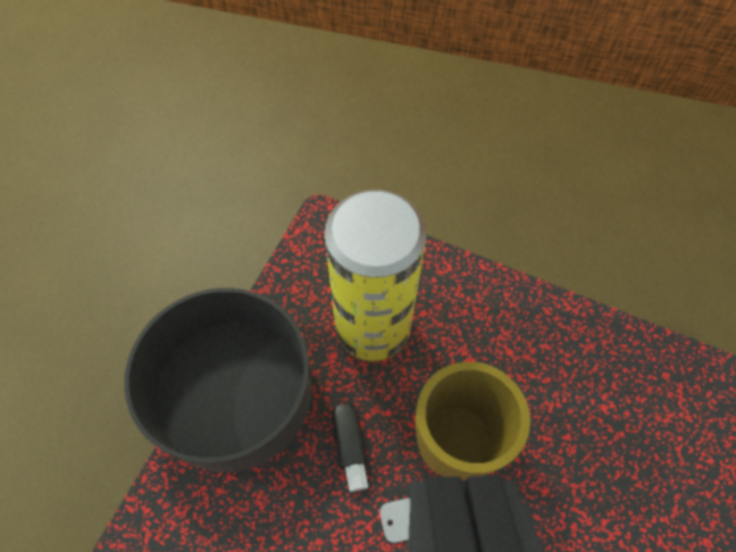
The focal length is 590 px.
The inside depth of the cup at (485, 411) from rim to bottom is 63 millimeters.
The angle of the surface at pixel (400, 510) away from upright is 90°.
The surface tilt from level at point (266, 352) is 0°.
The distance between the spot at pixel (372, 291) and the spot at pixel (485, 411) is 128 millimeters.
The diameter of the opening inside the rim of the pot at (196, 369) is 107 millimeters.
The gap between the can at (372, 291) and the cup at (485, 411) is 40 millimeters.
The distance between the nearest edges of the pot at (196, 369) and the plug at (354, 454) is 17 millimeters.
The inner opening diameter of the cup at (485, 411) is 54 millimeters.
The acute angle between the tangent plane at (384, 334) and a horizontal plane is 90°.
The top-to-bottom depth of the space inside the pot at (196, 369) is 43 millimeters.
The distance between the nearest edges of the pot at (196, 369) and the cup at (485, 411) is 68 millimeters.
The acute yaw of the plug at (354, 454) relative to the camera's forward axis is 12°.
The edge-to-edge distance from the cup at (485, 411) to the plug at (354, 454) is 34 millimeters.
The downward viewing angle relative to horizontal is 62°.
